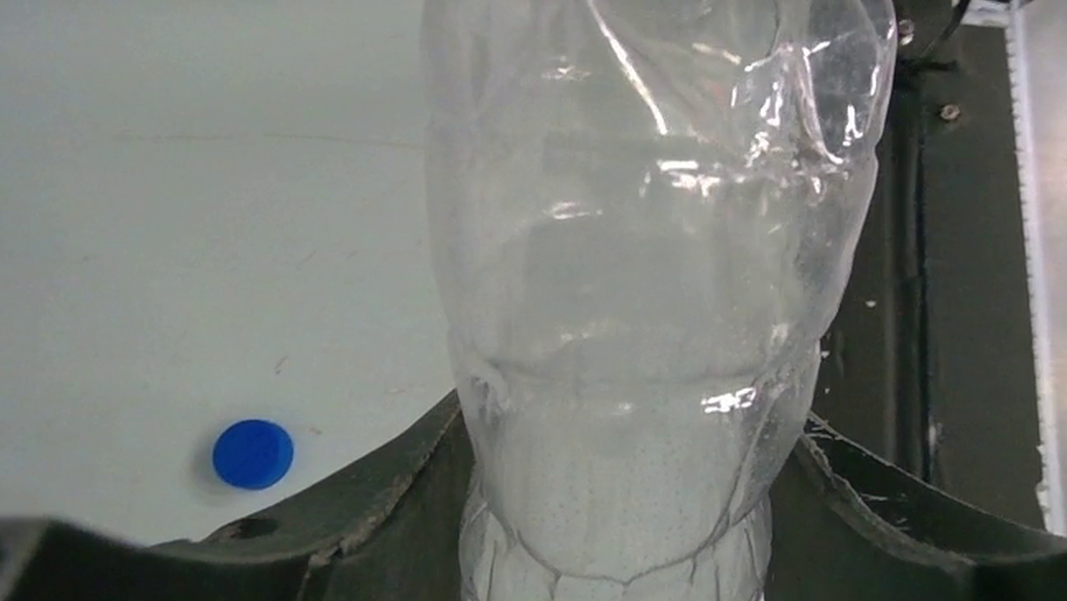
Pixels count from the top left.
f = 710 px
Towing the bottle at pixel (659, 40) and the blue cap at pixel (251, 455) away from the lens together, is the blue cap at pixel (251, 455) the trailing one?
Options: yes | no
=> no
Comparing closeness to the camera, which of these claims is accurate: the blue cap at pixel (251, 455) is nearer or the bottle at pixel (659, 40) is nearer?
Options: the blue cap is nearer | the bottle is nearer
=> the bottle is nearer
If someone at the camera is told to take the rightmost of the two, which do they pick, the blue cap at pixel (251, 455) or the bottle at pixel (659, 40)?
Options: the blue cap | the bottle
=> the bottle
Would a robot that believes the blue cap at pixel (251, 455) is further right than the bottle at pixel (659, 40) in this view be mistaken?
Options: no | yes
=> yes
